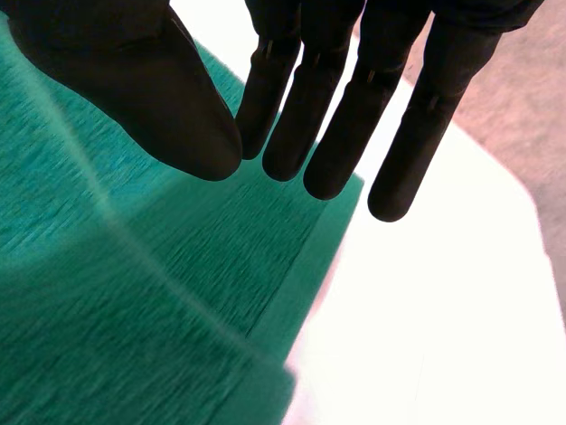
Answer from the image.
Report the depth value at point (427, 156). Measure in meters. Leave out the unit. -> 0.119
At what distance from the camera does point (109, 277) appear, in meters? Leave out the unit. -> 0.137
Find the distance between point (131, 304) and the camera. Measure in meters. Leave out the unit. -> 0.136
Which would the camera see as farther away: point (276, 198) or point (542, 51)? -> point (542, 51)
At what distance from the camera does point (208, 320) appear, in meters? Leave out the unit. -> 0.148
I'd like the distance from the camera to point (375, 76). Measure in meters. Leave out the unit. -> 0.122
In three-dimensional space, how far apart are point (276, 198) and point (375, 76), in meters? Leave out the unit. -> 0.092
